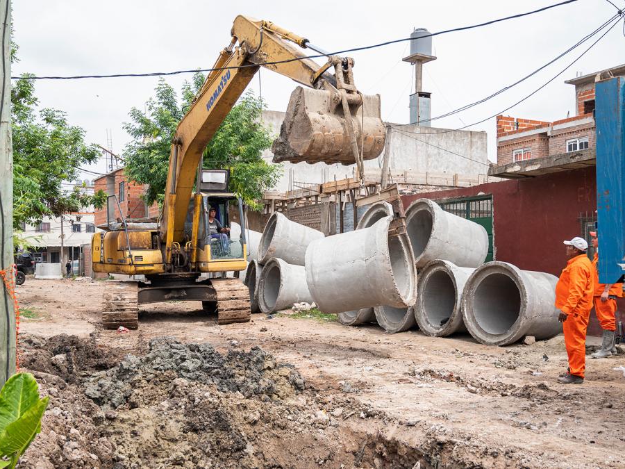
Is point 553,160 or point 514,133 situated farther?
point 514,133

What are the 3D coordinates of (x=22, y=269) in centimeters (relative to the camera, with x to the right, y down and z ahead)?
(-1296, 155, 3064)

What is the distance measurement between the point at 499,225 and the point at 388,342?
3.67 meters

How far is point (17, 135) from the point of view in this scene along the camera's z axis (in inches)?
666

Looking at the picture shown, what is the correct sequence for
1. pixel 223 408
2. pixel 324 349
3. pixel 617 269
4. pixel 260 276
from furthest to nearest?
pixel 260 276, pixel 324 349, pixel 223 408, pixel 617 269

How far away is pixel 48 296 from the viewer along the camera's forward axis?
67.1ft

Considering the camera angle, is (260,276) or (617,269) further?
(260,276)

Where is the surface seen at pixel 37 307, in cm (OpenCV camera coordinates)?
(-677, 180, 1684)

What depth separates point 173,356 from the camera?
745cm

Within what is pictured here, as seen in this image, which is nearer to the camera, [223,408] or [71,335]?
[223,408]

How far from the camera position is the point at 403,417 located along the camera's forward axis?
5.55m

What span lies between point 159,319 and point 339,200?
238 inches

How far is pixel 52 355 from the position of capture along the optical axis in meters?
8.24

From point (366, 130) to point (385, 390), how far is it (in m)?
2.96

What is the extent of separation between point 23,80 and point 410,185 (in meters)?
10.5

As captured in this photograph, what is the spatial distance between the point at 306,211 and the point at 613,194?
15.1 meters

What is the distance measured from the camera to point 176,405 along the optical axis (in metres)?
6.15

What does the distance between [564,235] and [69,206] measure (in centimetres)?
1337

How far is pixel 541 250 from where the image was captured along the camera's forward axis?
11.5 meters

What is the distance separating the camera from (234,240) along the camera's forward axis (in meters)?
13.0

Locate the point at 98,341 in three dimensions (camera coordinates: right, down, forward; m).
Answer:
(-3.32, 1.66, 10.57)

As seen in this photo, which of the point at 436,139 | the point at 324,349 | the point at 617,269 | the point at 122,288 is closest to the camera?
the point at 617,269

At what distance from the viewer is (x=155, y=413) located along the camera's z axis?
5.97 metres
